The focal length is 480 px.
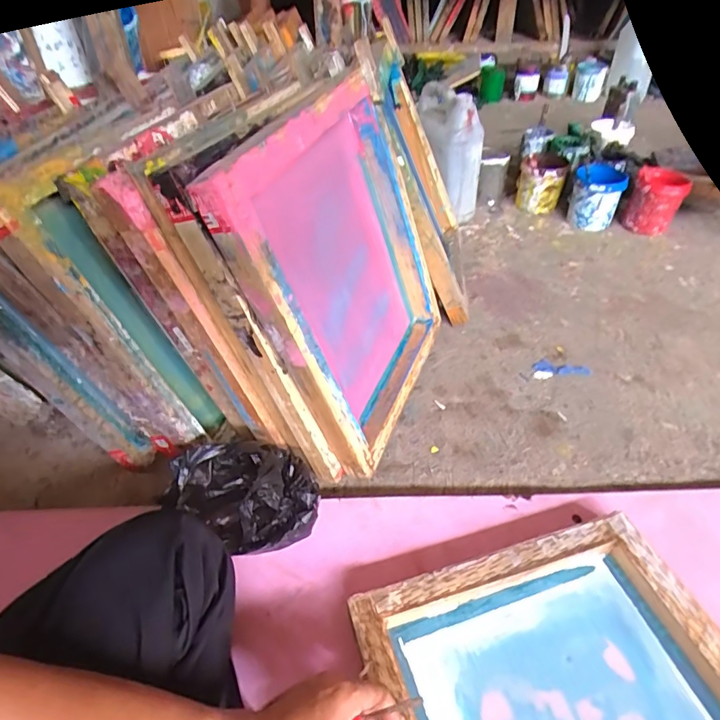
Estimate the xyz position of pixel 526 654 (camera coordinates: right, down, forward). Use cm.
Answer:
(18.5, 32.8, 54.0)

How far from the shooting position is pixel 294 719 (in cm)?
42.0

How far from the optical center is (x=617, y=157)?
1.273m

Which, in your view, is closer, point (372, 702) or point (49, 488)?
point (372, 702)

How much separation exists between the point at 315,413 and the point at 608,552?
412 mm

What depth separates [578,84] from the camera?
74.84 inches

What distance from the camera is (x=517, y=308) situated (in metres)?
1.012

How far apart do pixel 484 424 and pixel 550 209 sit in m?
0.757

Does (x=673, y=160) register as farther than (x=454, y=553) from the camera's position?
Yes

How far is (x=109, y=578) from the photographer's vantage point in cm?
44.1

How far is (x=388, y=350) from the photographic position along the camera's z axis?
0.821 meters

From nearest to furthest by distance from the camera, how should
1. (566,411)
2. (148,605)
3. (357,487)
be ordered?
(148,605)
(357,487)
(566,411)

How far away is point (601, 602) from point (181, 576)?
18.91 inches

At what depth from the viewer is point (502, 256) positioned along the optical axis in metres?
1.147

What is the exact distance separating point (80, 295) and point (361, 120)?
0.442m

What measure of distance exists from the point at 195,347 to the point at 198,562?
267 millimetres

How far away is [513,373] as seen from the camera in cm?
88.2

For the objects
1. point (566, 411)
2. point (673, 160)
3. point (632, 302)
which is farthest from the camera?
point (673, 160)

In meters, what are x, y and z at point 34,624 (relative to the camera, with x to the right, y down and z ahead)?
(-0.280, 0.228, 0.418)

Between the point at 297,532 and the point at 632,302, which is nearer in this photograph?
the point at 297,532

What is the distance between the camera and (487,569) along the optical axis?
0.578 meters

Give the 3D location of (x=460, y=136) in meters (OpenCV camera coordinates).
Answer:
(0.225, -0.501, 1.086)

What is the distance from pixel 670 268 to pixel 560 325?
13.30 inches
